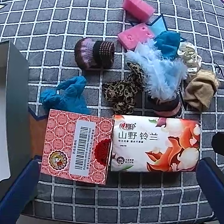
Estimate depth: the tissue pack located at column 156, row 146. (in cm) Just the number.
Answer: 29.4
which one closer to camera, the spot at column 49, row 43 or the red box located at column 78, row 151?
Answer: red box located at column 78, row 151
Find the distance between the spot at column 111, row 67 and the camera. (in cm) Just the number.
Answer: 37.5
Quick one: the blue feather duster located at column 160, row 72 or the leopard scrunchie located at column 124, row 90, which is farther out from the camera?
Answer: leopard scrunchie
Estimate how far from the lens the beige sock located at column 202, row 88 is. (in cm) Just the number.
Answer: 33.5
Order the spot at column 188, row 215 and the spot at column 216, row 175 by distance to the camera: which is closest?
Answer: spot at column 216, row 175
